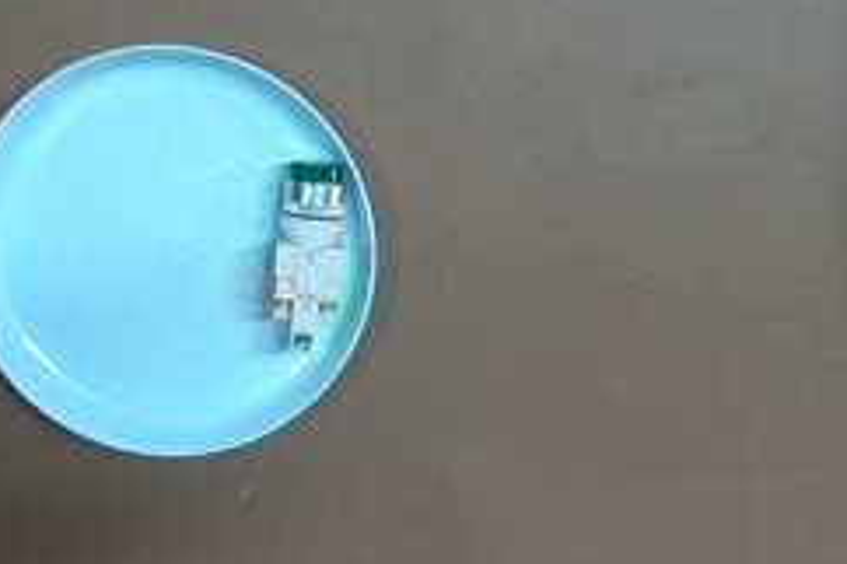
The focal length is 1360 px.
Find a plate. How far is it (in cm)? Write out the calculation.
Pixel: (120, 204)
Edges: (168, 47), (168, 453)
Apparent span = 453 − 47 = 406 px
Real span ≈ 18.3 cm
Depth = focal length × real span ÷ apparent span = 1360 × 18.3 ÷ 406 = 61.3 cm
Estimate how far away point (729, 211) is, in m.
0.610
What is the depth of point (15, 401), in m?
0.632
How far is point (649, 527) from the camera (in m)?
0.644
